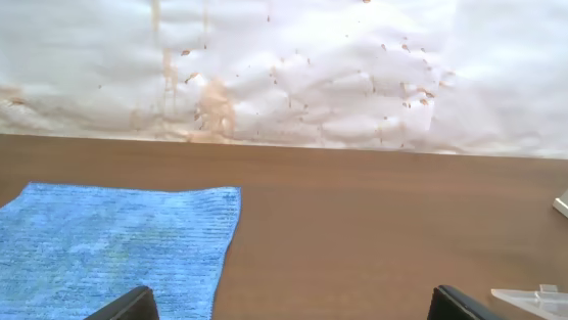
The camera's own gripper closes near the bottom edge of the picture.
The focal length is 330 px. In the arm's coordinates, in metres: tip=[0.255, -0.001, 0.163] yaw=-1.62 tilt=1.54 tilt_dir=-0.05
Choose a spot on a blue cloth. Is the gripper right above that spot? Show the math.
Blue cloth: pixel (89, 256)
Going straight down, the gripper lands: below the image
Offset right in the image ~ -0.208 m
Offset up in the image ~ 0.183 m
Image right, in the arm's axes = (cos(yaw), sin(yaw)) = (cos(-1.62), sin(-1.62)) = (-0.049, -0.999)
Image up, in the arm's axes = (-sin(yaw), cos(yaw)) = (0.999, -0.049)
Move = offset right * image right + offset up * image up = -0.208 * (-0.049, -0.999) + 0.183 * (0.999, -0.049) = (0.193, 0.199) m
Goal = tip + move = (0.255, -0.001) + (0.193, 0.199) = (0.448, 0.198) m
Length of the move = sqrt(0.193**2 + 0.199**2) = 0.277 m
Lined up (within 0.02 m)? 0.277 >= 0.02, so no
